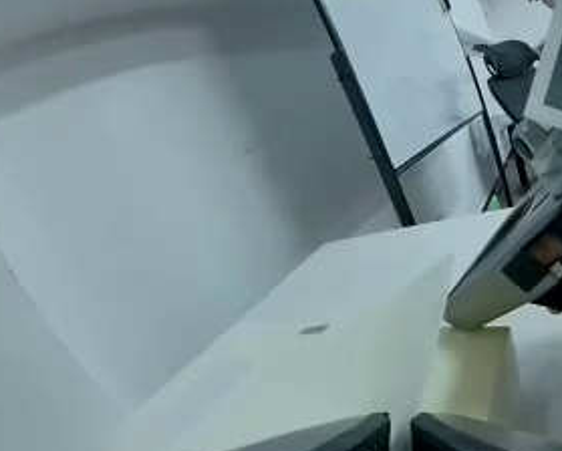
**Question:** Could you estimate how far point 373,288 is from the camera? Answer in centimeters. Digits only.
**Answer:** 39.3

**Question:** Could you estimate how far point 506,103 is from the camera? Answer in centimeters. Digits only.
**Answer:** 78.9

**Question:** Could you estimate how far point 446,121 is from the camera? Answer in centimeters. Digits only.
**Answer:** 98.1

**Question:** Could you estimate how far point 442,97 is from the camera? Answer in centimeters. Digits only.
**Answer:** 99.0

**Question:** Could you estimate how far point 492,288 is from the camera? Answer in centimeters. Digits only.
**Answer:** 12.8

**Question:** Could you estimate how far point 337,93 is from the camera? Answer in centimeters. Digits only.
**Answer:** 109.0

